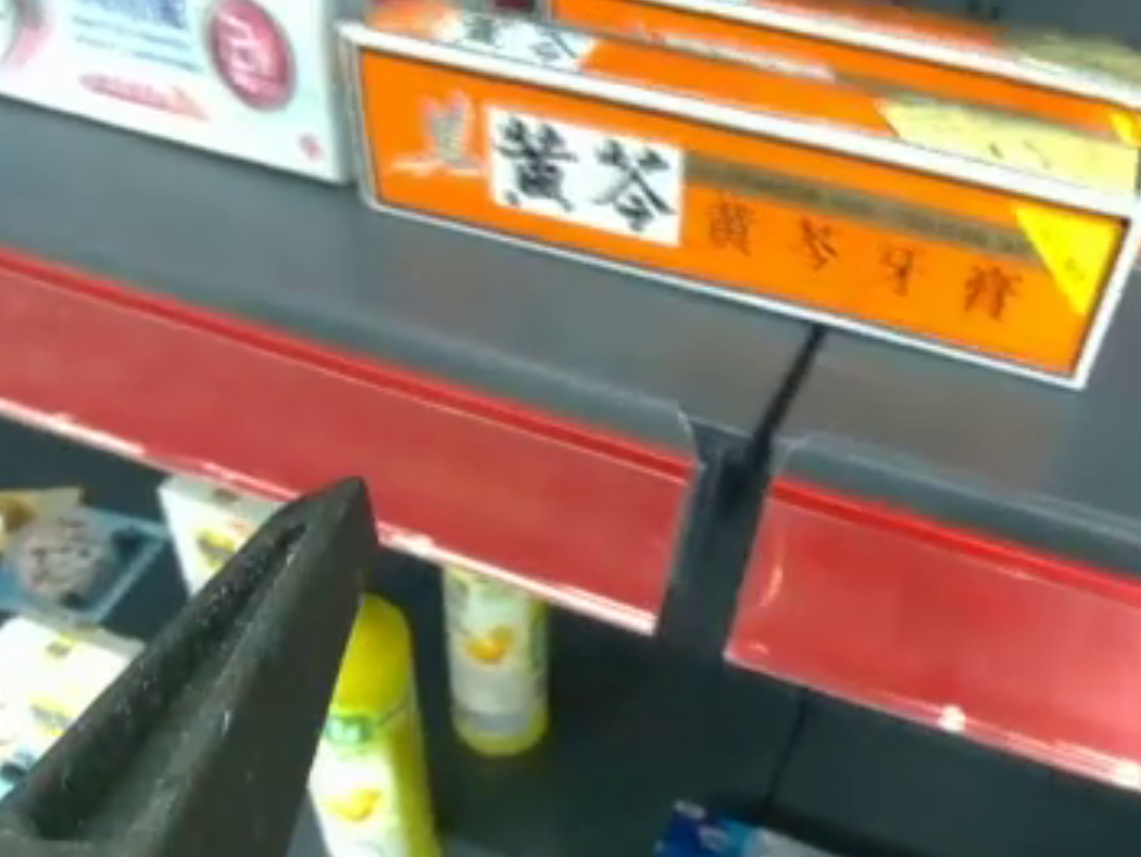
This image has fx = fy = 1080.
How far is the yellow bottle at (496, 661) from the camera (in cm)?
59.5
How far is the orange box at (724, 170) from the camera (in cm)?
25.8
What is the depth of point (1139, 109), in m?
0.277
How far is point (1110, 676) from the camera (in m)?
0.215
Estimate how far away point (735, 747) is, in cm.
67.1
